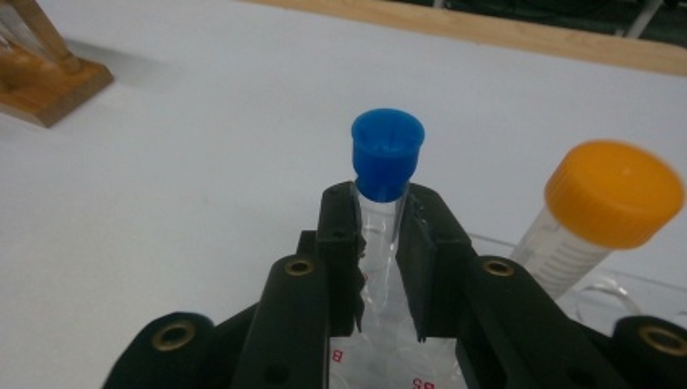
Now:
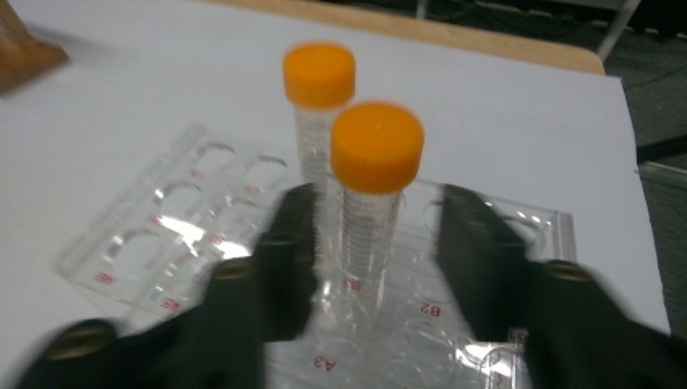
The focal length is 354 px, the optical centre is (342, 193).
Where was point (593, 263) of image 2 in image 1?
out of view
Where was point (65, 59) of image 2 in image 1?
[109, 78]
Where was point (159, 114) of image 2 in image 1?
[223, 142]
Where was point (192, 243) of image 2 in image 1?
hidden
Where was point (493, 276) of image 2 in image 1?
on the gripper
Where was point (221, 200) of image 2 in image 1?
hidden
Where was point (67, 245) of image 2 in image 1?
[151, 315]
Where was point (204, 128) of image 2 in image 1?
[278, 160]
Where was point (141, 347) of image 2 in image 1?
on the gripper
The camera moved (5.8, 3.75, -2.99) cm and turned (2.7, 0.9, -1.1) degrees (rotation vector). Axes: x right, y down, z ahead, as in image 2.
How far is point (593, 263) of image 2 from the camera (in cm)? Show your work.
Same point in image 1: out of view, so can't triangulate
Depth by eye ~ 19.1 cm
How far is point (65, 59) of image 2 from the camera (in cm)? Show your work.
Same point in image 1: (109, 78)
Lens distortion: small
With the camera's turn undone = (109, 78) rotated by (-2.7, -0.9, 1.1) degrees = (106, 91)
Disparity in x = 106 - 65 = 41 px
Pixels from centre = 106 - 342 = -236 px
Depth = (focal length * move right - pixels from centre * move ahead) / disparity = (354 * 5.8 - (-236) * (-2.99)) / 41 = (2053.2 - 705.64) / 41 = 1347.56 / 41 = 32.9 cm
